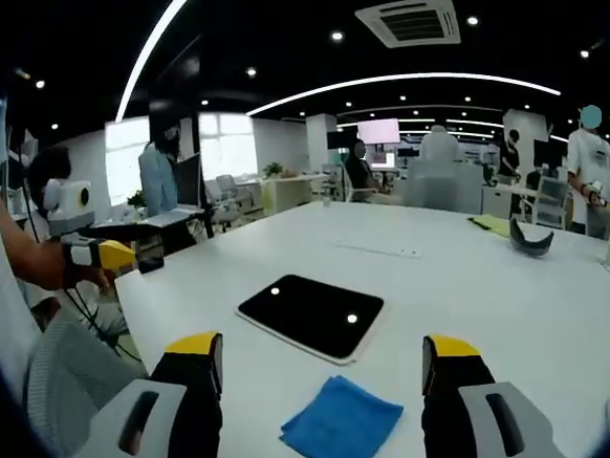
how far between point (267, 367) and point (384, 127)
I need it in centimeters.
328.0 cm
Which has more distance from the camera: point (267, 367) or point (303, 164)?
point (303, 164)
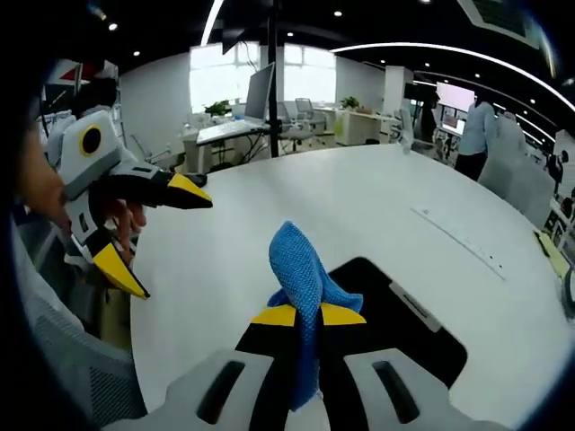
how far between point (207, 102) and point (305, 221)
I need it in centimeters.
446.4 cm
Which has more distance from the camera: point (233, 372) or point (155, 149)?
point (155, 149)
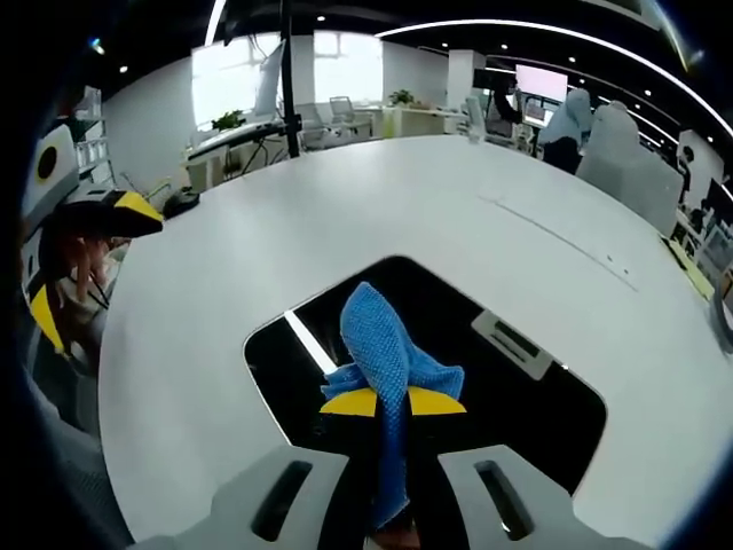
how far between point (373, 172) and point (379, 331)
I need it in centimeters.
38.3 cm
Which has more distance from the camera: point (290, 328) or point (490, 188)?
point (490, 188)
